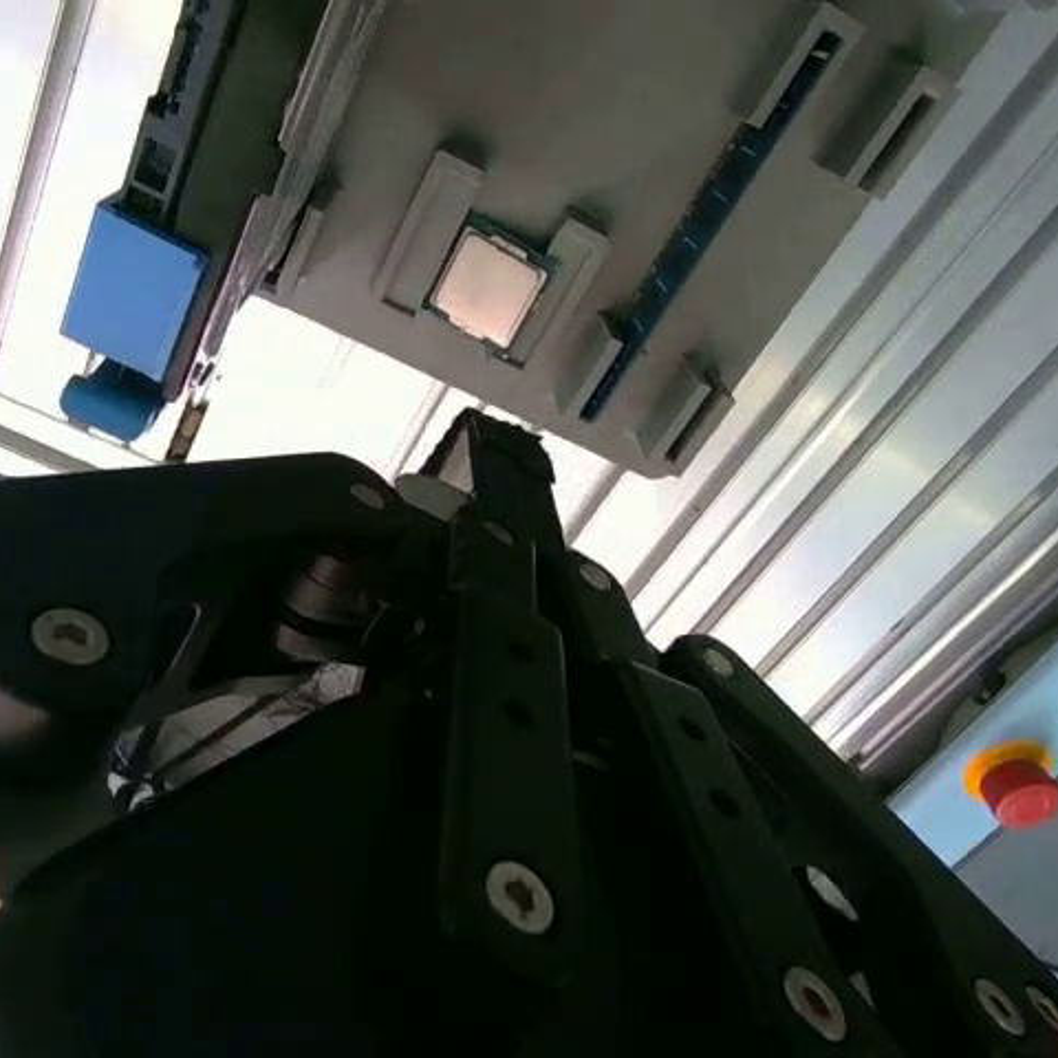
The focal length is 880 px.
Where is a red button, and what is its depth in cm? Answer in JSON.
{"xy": [1023, 794], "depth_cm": 36.6}
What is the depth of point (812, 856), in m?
0.10
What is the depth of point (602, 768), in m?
0.09
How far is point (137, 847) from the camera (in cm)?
6.3
